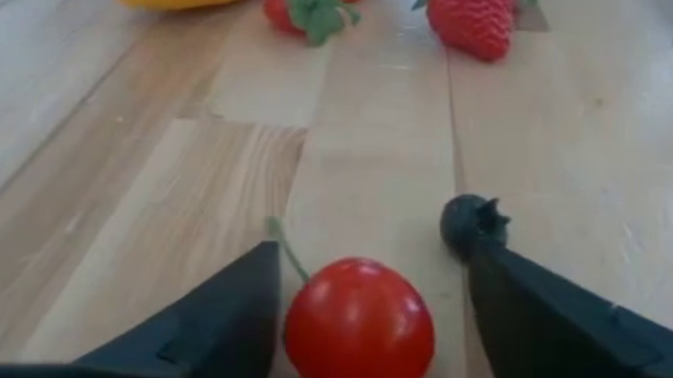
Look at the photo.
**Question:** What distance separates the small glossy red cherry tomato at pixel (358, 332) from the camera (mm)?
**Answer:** 87

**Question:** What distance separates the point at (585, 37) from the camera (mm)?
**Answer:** 197

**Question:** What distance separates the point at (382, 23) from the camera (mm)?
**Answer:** 205

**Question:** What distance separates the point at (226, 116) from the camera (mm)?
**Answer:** 162

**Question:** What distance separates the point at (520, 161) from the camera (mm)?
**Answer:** 145

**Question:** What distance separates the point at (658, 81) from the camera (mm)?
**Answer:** 175

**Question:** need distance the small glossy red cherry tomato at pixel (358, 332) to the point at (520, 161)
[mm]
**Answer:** 84

